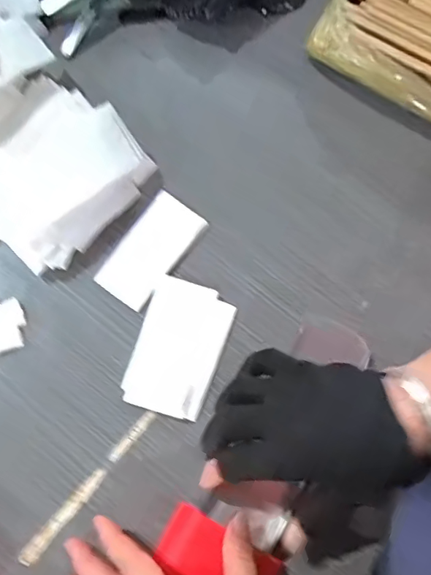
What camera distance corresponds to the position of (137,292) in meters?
0.399

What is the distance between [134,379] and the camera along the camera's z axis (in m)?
0.375

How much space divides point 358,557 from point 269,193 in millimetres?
288

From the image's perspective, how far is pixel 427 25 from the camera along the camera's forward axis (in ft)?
1.404

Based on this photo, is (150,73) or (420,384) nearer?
(420,384)

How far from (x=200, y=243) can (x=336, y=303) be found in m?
0.118

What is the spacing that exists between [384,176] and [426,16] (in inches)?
4.69

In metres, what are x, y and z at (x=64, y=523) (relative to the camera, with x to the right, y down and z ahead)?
(-0.109, 0.171, 0.342)

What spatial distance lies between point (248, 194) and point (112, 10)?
21.7 centimetres

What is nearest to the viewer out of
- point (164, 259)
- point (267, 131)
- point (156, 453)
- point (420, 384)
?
point (420, 384)

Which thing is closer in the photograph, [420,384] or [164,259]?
[420,384]

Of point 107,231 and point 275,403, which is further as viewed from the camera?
point 107,231

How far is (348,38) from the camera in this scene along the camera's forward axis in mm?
433

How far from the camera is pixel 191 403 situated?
1.229 feet

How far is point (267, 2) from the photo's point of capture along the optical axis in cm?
49.7

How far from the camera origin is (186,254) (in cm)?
41.2

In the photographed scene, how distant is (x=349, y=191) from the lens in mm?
435

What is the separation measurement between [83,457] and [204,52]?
36.5 cm

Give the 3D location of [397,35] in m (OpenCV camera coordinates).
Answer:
(0.139, -0.191, 0.426)

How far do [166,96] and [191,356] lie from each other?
0.227 m

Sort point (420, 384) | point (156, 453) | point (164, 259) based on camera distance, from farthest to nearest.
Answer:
point (164, 259)
point (156, 453)
point (420, 384)

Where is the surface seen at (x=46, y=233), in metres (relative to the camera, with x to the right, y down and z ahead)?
(-0.129, -0.040, 0.382)

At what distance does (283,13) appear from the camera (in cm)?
50.3
